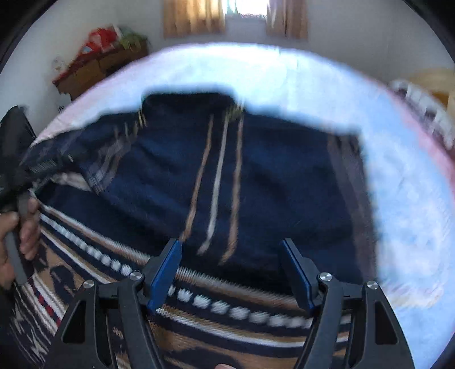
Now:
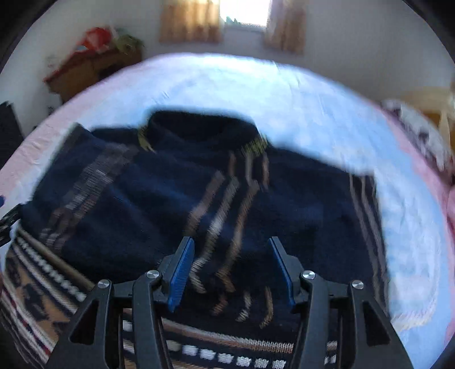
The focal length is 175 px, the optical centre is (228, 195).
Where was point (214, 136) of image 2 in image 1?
[198, 109]
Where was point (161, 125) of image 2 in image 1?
[154, 104]
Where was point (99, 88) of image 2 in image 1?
[106, 83]
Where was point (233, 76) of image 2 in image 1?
[231, 62]
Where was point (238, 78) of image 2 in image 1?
[235, 63]
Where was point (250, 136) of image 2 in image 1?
[227, 104]
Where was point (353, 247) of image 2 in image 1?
[328, 198]
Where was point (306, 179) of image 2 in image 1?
[279, 137]
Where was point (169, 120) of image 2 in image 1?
[161, 100]
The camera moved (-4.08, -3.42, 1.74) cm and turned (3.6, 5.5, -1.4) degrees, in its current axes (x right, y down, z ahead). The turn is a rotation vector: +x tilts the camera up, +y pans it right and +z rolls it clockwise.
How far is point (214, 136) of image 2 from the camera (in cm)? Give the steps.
In image 1: (198, 109)
Lens distortion: too large to triangulate
Depth by eye ≈ 19.1 cm
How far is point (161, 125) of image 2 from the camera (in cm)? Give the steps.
In image 1: (154, 104)
Lens distortion: too large to triangulate
Depth by eye ≈ 19.3 cm
